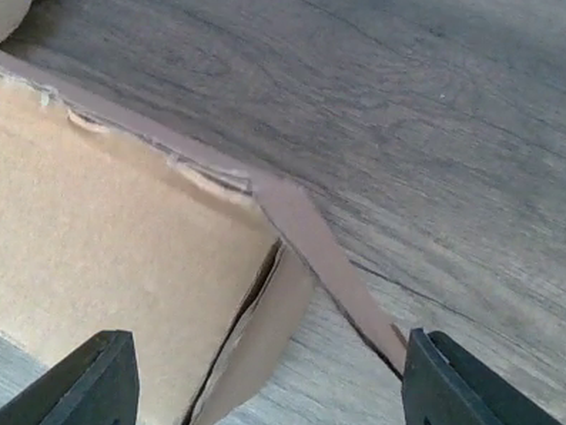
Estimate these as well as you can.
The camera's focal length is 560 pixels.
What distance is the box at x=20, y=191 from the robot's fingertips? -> 3.7 inches
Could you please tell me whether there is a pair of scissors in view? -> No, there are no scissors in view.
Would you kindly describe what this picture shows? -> A close-up view shows a brown cardboard box with worn edges on a grey wood-grain surface, with two dark gripper fingers at the bottom of the frame.
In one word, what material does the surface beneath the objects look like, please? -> Wood
